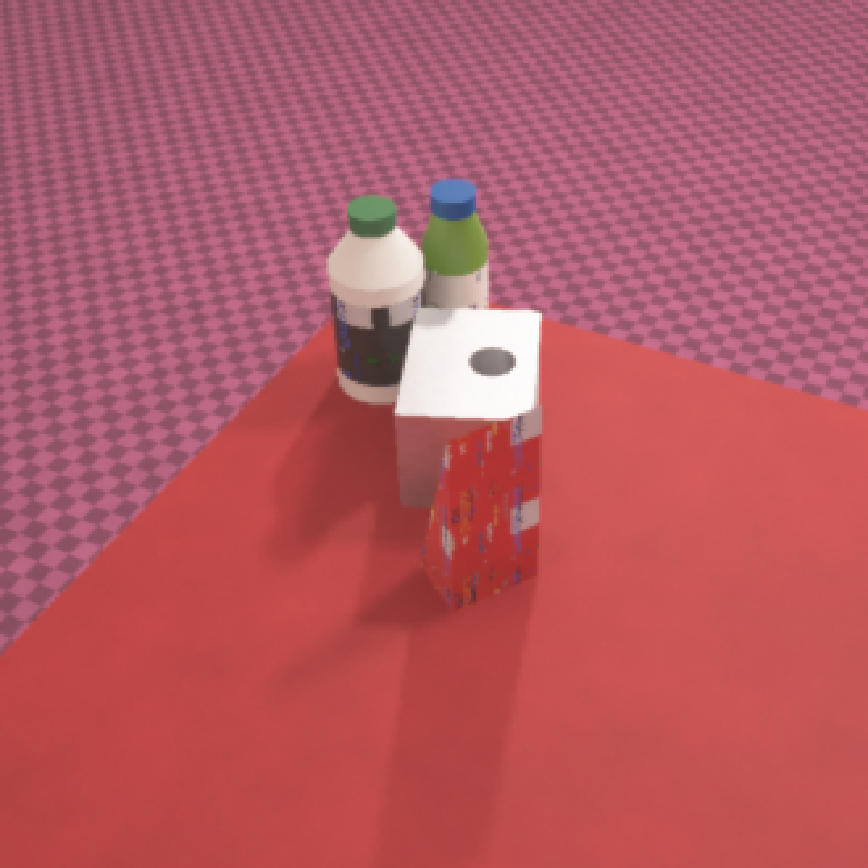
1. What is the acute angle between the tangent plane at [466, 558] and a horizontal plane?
90 deg
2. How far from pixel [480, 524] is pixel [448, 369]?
118 mm
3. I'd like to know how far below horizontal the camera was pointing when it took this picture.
42 deg
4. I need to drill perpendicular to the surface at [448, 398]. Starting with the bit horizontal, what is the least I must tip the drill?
90 deg
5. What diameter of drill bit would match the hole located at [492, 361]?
30 mm
